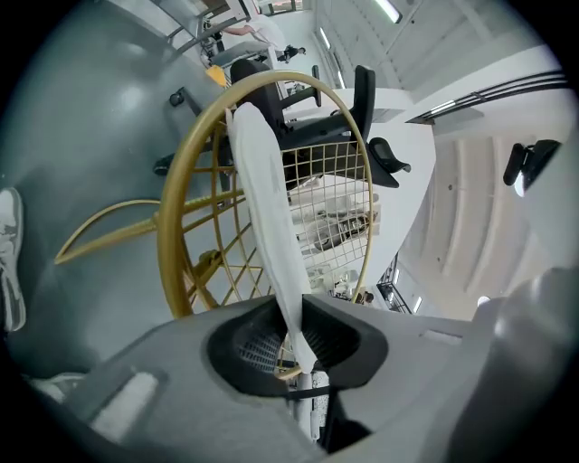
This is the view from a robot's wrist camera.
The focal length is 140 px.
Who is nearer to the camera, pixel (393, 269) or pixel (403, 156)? pixel (403, 156)
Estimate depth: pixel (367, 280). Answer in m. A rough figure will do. 3.5 m
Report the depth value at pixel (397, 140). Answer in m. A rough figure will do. 2.1 m
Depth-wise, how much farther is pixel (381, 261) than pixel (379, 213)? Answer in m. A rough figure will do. 0.6 m
